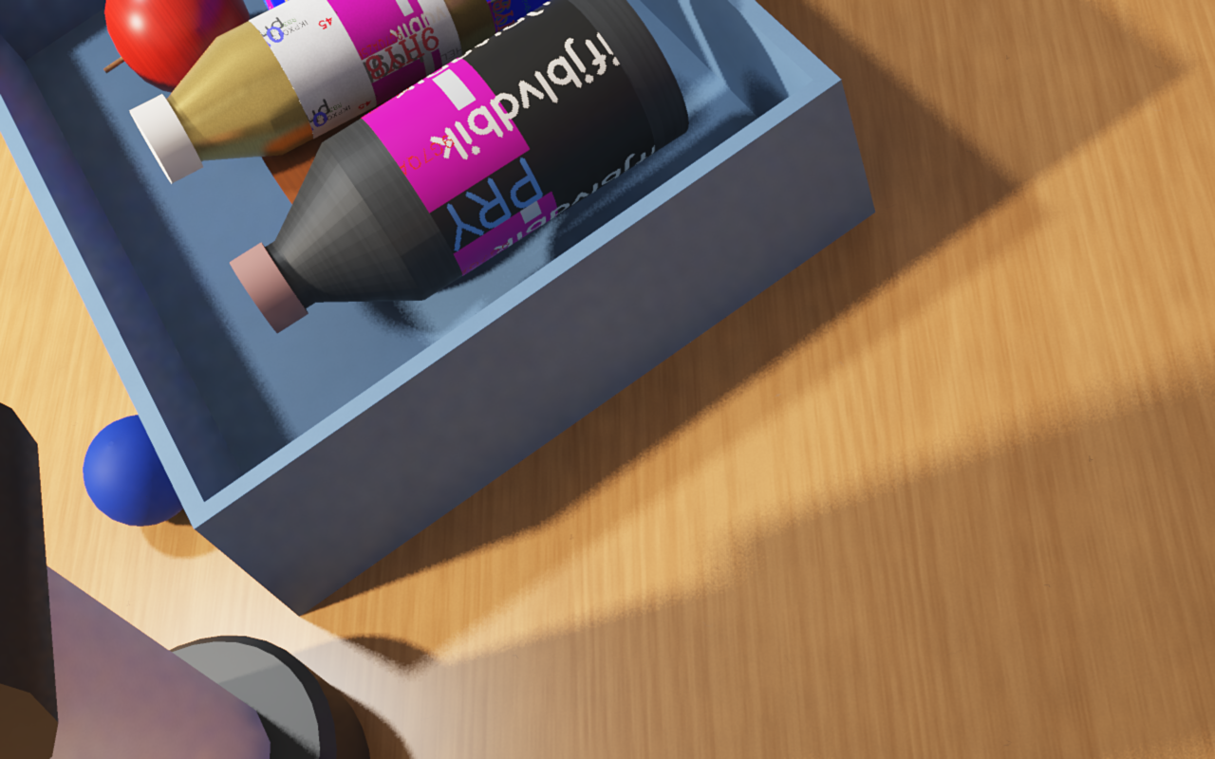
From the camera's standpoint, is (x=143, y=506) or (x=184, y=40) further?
(x=184, y=40)

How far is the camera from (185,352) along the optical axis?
25.34 inches

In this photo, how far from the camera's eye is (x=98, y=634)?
419 millimetres

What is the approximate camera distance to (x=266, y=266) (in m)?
0.53

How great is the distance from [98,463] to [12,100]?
0.632 ft

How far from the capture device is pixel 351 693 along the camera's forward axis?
0.54 metres

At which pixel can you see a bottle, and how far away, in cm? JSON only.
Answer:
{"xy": [470, 160], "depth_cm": 52.5}

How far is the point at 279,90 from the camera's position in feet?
1.83

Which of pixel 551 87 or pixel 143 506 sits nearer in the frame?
pixel 551 87

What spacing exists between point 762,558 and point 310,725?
0.16m

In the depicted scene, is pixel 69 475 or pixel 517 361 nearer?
pixel 517 361

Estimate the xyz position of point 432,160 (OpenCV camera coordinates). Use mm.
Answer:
(-59, -74, 523)

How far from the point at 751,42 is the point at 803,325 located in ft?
0.34

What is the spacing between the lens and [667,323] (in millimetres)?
560

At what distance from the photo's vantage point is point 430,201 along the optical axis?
0.52m

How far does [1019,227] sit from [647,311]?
0.452 feet

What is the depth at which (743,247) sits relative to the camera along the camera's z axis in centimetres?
55.3

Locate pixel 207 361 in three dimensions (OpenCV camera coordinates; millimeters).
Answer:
(-164, -7, 637)
